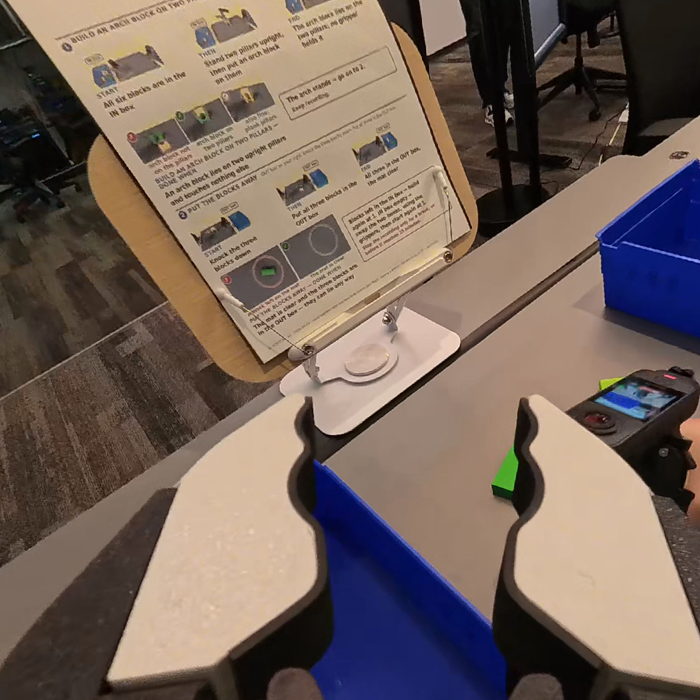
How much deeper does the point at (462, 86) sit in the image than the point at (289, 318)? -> 3.80m
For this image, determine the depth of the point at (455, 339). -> 0.64m
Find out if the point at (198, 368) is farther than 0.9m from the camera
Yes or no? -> Yes
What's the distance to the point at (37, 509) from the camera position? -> 1.85m
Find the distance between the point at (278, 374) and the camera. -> 0.50m
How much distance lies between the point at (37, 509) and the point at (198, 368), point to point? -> 0.79m
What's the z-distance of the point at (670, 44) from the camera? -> 1.27m
